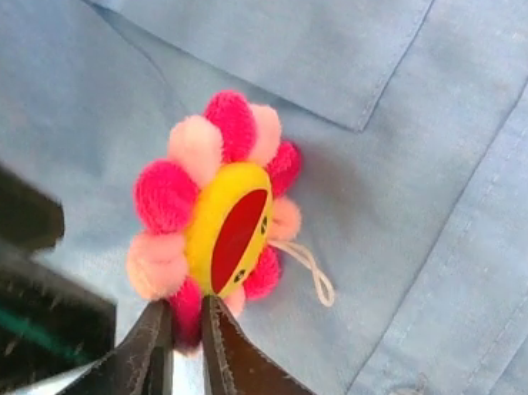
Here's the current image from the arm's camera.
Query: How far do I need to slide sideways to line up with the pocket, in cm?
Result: Right by 1.2cm
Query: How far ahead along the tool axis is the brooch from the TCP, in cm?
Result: 0.9cm
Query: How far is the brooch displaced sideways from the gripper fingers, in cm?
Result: Right by 0.8cm
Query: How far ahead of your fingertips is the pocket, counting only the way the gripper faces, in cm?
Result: 7.7cm
